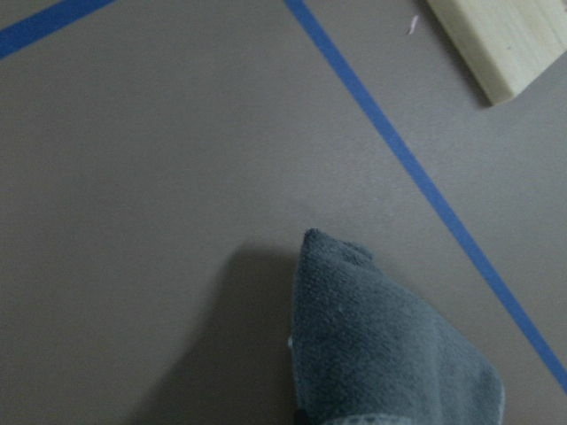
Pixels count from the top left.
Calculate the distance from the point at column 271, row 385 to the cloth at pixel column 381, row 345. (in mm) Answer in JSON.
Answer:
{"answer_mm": 69}
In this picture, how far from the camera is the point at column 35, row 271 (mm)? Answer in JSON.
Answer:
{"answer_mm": 167}
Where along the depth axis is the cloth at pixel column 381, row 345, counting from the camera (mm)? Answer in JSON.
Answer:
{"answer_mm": 153}
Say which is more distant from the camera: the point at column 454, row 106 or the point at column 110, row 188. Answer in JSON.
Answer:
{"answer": "point at column 454, row 106"}
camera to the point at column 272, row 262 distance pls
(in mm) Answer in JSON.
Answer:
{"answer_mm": 202}
